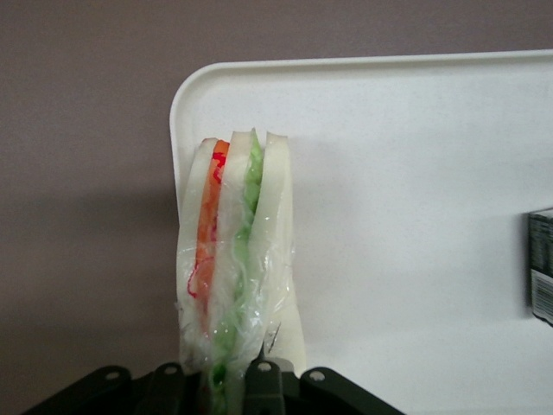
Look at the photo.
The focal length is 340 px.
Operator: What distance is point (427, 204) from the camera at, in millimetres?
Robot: ~220 millimetres
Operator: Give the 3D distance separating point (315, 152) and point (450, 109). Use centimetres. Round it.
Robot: ~9 centimetres
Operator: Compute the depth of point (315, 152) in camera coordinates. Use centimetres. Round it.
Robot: ~21 centimetres
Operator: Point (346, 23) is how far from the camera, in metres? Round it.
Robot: ~0.20 metres
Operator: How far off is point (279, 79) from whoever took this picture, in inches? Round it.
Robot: ~8 inches
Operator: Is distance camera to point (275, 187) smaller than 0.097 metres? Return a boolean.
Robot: false
